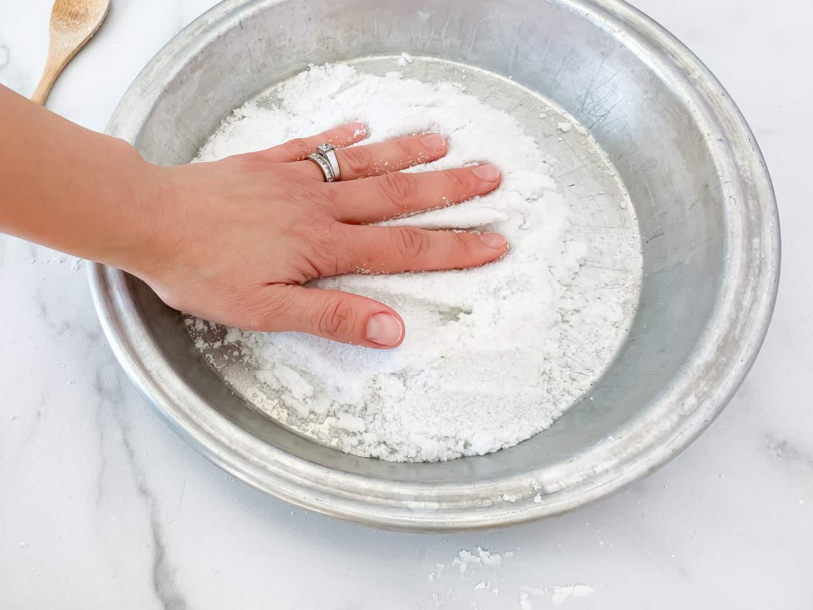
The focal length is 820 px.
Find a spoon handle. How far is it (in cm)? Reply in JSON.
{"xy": [47, 79], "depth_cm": 42.6}
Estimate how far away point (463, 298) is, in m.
0.36
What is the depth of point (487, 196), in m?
0.38
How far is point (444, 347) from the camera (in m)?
0.35
